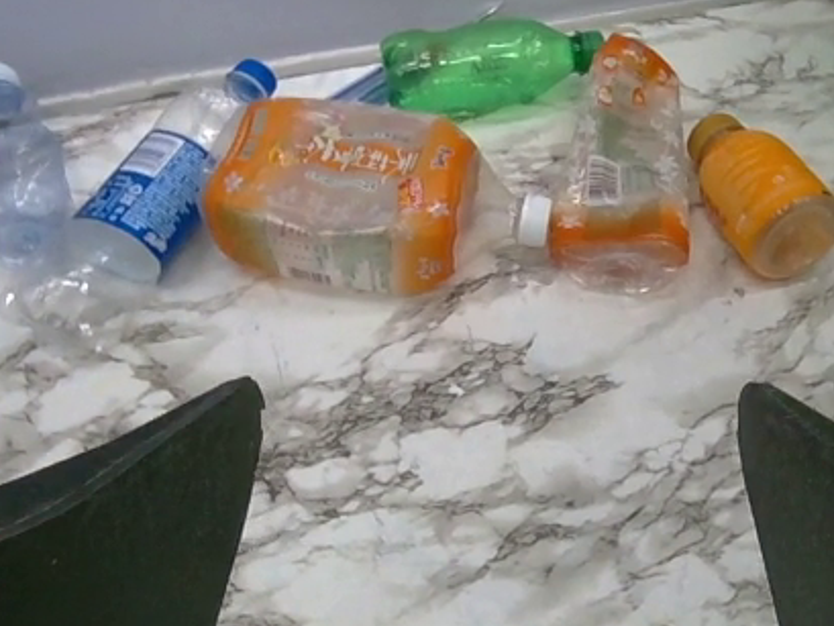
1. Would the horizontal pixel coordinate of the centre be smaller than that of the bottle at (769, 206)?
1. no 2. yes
2
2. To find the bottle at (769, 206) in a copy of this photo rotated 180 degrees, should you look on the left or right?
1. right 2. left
2
